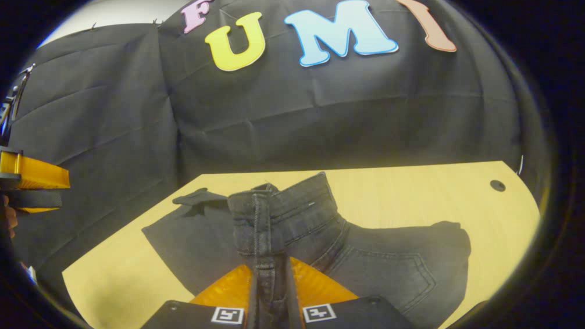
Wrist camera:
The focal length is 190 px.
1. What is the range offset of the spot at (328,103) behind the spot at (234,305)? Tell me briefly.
It's 52.9cm deeper.
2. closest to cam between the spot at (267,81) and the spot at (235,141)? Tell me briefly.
The spot at (267,81), by the look of it.
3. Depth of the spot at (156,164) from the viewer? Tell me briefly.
Around 96.3cm.
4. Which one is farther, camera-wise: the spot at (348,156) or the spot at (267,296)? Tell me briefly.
Probably the spot at (348,156).
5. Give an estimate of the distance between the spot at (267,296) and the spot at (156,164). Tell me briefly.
approx 123.3cm
